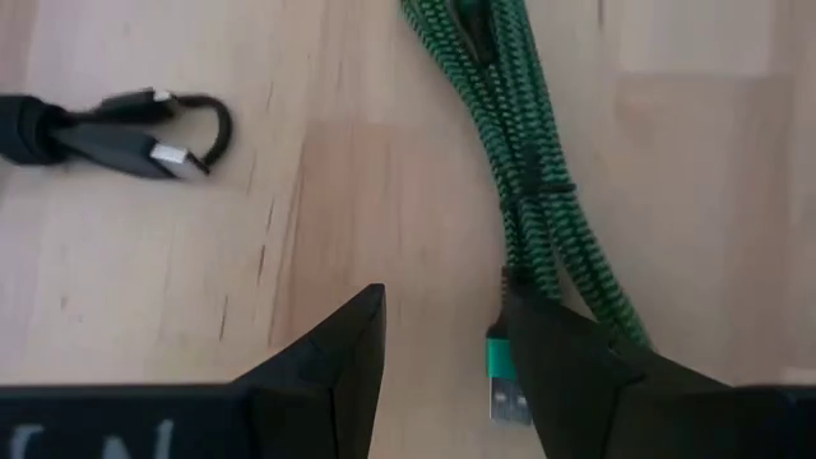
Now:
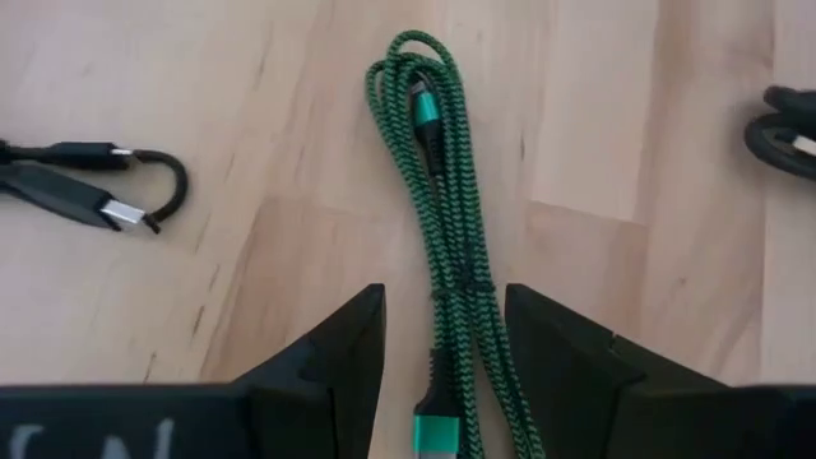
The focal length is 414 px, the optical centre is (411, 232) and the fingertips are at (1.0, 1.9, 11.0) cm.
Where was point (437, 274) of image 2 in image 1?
[502, 181]
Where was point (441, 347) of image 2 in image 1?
[513, 264]
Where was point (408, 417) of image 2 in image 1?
[481, 340]
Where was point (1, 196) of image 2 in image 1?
[74, 160]
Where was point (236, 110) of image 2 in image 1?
[267, 36]
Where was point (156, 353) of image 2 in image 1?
[228, 296]
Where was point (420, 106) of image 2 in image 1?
out of view
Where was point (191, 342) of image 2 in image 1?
[259, 282]
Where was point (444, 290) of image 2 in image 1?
[511, 198]
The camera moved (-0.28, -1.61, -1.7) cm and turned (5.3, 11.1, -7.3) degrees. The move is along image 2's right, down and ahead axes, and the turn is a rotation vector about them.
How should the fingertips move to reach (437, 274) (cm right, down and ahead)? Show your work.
Match in image 1: (502, 181)
Lens distortion: small
Corrected for the turn = (502, 181) rotated by (-5.3, -11.1, 7.3) degrees = (423, 227)
Shift in y = 227 - 274 = -47 px
Pixels from centre = 227 - 232 = -5 px
Depth = (focal length * move down - pixels from centre * move ahead) / shift = (414 * (-1.61) - (-5) * (-1.7)) / (-47) = (-666.54 - 8.5) / (-47) = -675.04 / (-47) = 14.4 cm
Right of the camera = (x - centre x) * depth / focal length = (437 - 411) * 14.4 / 414 = 0.9 cm
Down from the camera = (y - centre y) * depth / focal length = (274 - 232) * 14.4 / 414 = 1.5 cm
From the fingertips = (right, down, depth) - fingertips = (0.9, 1.5, 14.4) - (1.0, 1.9, 11.0) = (-0.1, -0.4, 3.4) cm
Between the fingers? no
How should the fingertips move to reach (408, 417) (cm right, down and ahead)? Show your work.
Match in image 1: (481, 340)
Lens distortion: small
Corrected for the turn = (481, 340) rotated by (-5.3, -11.1, 7.3) degrees = (384, 384)
Shift in y = 384 - 417 = -33 px
Pixels from centre = 384 - 232 = 152 px
Depth = (focal length * move down - pixels from centre * move ahead) / shift = (414 * (-1.61) - 152 * (-1.7)) / (-33) = (-666.54 - (-258.4)) / (-33) = -408.14 / (-33) = 12.4 cm
Right of the camera = (x - centre x) * depth / focal length = (408 - 411) * 12.4 / 414 = -0.1 cm
Down from the camera = (y - centre y) * depth / focal length = (417 - 232) * 12.4 / 414 = 5.5 cm
From the fingertips = (right, down, depth) - fingertips = (-0.1, 5.5, 12.4) - (1.0, 1.9, 11.0) = (-1.1, 3.6, 1.4) cm
Between the fingers? no
